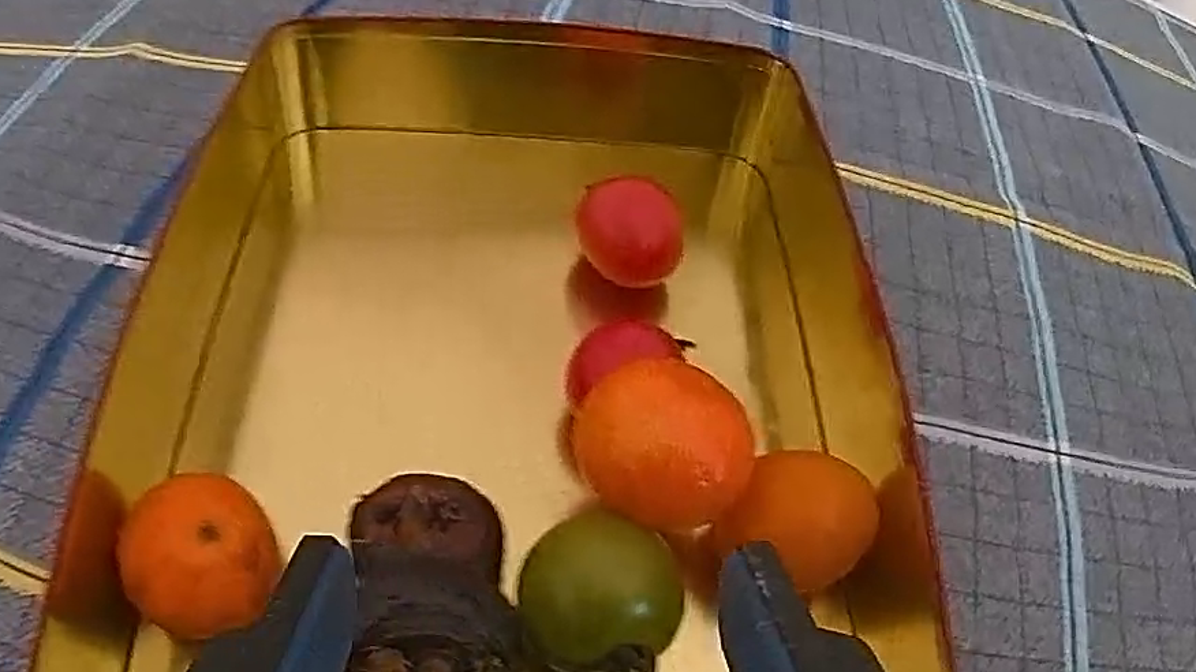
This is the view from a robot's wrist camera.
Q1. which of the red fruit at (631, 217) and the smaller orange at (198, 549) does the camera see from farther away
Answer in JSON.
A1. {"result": "red fruit"}

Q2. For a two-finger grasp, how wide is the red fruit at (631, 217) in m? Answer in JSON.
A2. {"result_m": 0.030}

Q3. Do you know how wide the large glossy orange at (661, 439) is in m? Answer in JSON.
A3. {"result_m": 0.039}

